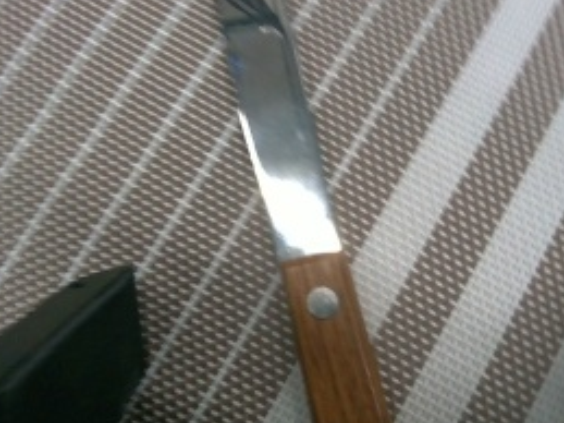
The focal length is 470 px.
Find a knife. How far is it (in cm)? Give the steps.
Pixel: (351, 419)
Opposite edges: (280, 263), (341, 247)
Span in the image = √((341 − 280)² + (263 − 247)²) = 63 px
Physical span ≈ 1.2 cm
Distance from the camera = focal length × physical span / span in the image = 470 × 1.2 / 63 = 9.0 cm
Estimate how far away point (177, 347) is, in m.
0.096
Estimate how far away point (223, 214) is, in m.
0.100
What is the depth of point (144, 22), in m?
0.107
